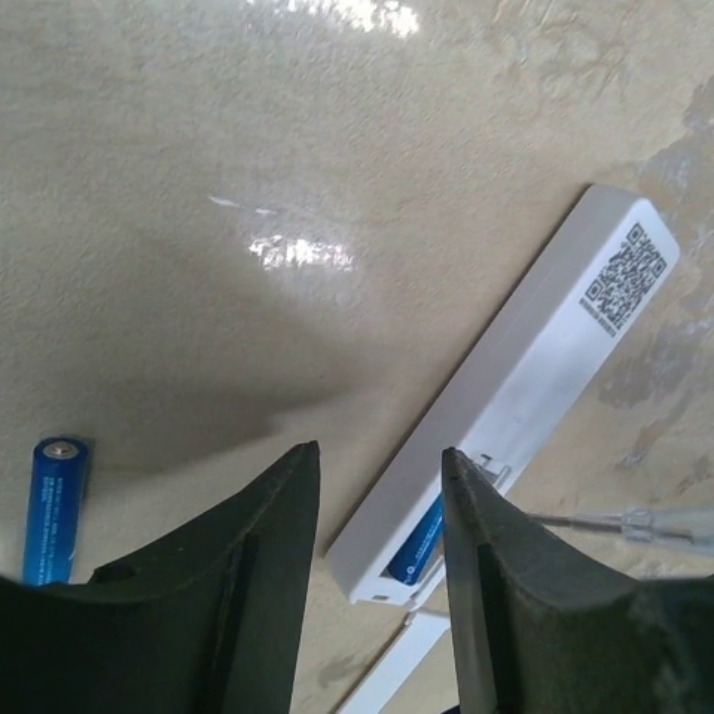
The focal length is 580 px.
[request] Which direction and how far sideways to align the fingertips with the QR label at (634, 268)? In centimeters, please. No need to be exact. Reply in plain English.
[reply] The TCP must translate sideways to align with the QR label at (634, 268), by 8 centimeters to the right.
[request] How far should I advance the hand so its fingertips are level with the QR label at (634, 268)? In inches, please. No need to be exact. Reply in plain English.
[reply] Ignoring sideways offset, the QR label at (634, 268) is ahead of the fingertips along the gripper's pointing direction by 2 inches.
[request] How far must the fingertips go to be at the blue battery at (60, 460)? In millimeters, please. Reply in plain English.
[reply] Measured from the fingertips, the blue battery at (60, 460) is 72 millimeters away.
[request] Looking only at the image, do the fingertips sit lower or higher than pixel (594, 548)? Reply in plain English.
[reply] The fingertips are higher in the image.
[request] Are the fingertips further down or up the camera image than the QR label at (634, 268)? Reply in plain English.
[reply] In the camera image, the fingertips appear further down.
